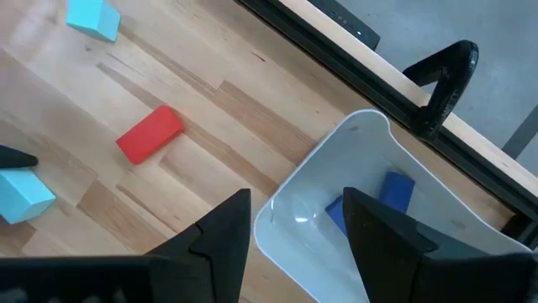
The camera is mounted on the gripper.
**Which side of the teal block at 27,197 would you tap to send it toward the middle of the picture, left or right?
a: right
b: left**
b: left

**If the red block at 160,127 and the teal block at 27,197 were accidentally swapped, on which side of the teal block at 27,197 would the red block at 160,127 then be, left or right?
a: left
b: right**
a: left

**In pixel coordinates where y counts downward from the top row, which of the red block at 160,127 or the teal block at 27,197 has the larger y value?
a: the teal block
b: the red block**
a: the teal block

